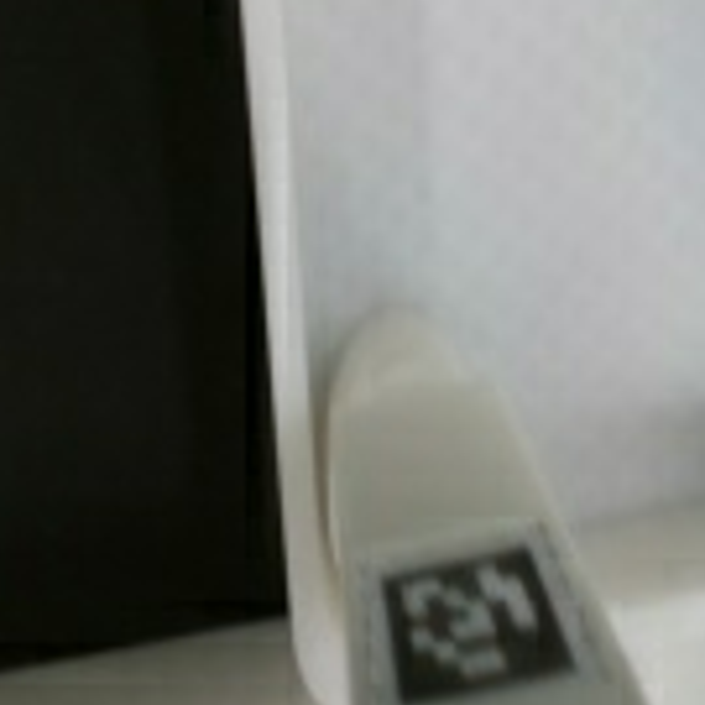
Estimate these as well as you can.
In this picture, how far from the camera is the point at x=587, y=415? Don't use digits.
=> Nineteen centimetres.
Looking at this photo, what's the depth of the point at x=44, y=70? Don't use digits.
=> Seventeen centimetres.
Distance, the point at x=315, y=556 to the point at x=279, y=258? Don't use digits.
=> Four centimetres.
